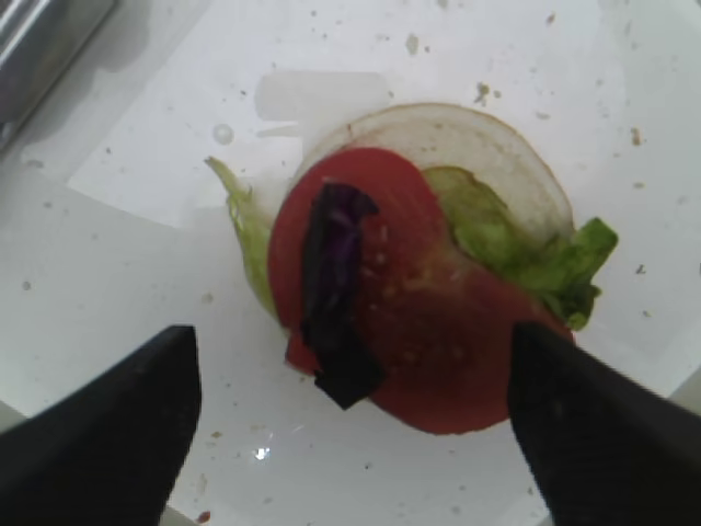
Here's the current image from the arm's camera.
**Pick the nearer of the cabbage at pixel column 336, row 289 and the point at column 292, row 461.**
the cabbage at pixel column 336, row 289

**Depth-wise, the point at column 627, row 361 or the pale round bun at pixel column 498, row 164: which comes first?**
the pale round bun at pixel column 498, row 164

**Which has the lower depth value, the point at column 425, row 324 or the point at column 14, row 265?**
the point at column 425, row 324

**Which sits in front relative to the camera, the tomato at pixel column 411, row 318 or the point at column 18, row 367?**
the tomato at pixel column 411, row 318

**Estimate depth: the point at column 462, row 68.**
roughly 0.158 m

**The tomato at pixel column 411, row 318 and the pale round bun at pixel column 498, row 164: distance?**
roughly 0.048 m

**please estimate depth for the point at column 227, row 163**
roughly 0.163 m

